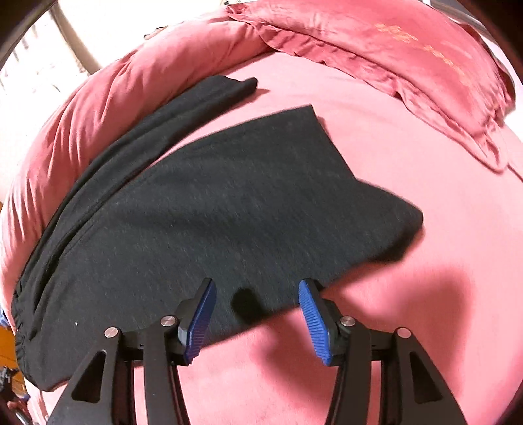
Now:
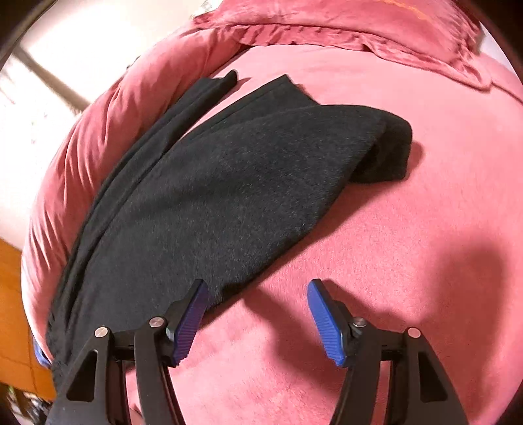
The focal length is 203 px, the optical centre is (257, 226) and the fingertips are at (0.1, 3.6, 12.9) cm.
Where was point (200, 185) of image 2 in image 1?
[199, 219]
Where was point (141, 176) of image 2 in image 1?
[132, 173]
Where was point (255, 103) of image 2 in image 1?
[271, 131]
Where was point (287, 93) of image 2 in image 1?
[308, 130]
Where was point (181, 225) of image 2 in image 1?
[170, 250]
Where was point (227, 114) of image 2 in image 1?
[238, 133]
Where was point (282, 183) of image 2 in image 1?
[287, 248]
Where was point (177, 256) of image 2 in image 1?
[163, 282]
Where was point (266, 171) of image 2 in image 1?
[273, 232]
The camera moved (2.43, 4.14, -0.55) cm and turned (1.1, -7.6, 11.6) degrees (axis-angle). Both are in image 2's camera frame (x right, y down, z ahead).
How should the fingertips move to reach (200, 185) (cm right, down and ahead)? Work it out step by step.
Match in image 1: (199, 219)
Lens distortion: small
Without the rotation = (199, 219) rotated by (-1.1, 7.6, -11.6) degrees = (227, 232)
Shift in y = 232 - 185 = 47 px
Pixels from centre = 232 - 226 = 6 px
Depth = (focal length * move down - pixels from centre * move ahead) / shift = (203 * 4.14 - 6 * (-0.55)) / 47 = (840.42 - (-3.3)) / 47 = 843.72 / 47 = 18.0 cm
Right of the camera ≈ -5.3 cm
Down from the camera ≈ -3.8 cm
Offset = (right, down, depth) - fingertips = (-5.3, -3.8, 18.0) - (0.1, 3.6, 12.9) = (-5.4, -7.4, 5.1) cm
Would closing now pinch that exact spot? no
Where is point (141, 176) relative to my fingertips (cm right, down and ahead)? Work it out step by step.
Match in image 1: (132, 173)
Lens distortion: too large to triangulate
Depth by eye ≈ 27.1 cm
Right of the camera ≈ -18.2 cm
Down from the camera ≈ -7.8 cm
Offset = (right, down, depth) - fingertips = (-18.2, -7.8, 27.1) - (0.1, 3.6, 12.9) = (-18.3, -11.4, 14.2) cm
Would closing now pinch that exact spot? no
